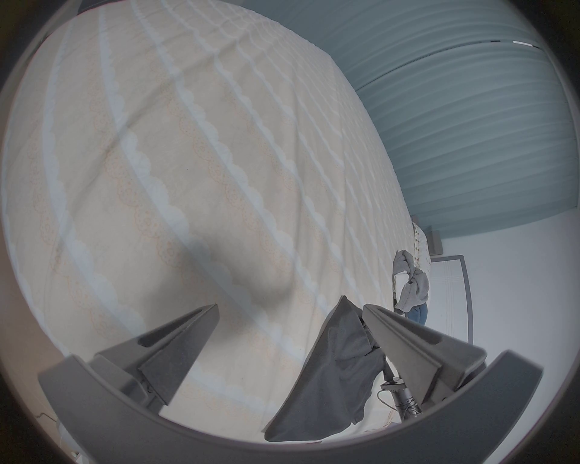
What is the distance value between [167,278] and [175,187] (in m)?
0.07

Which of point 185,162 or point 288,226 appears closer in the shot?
point 185,162

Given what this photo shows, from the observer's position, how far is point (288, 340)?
0.16 m

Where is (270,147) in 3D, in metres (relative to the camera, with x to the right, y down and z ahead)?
(-0.024, -0.109, 0.187)

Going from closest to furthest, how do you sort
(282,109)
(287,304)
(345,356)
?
1. (287,304)
2. (345,356)
3. (282,109)

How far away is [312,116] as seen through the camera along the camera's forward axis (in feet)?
0.91

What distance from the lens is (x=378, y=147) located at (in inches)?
28.47

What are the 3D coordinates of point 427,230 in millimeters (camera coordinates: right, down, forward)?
(1545, -15, 1385)

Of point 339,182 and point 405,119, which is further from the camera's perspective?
point 405,119

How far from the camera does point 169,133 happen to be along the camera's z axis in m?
0.11

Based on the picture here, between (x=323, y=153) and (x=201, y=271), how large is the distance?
273 millimetres

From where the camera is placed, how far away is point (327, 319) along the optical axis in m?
0.21

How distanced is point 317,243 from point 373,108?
1.44 m

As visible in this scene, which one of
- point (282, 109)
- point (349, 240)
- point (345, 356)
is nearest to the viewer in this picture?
point (345, 356)

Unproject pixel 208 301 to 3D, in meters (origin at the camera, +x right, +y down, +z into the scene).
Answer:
(-0.066, 0.056, 0.113)

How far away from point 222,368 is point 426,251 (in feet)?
4.57

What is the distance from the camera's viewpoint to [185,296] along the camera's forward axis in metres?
0.10

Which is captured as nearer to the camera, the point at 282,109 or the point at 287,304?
the point at 287,304

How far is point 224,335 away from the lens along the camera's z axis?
114 mm

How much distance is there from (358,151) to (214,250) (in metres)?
0.48

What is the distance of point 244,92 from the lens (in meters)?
0.17

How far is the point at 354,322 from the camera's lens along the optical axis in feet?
0.74

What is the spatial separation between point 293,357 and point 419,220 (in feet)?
6.16
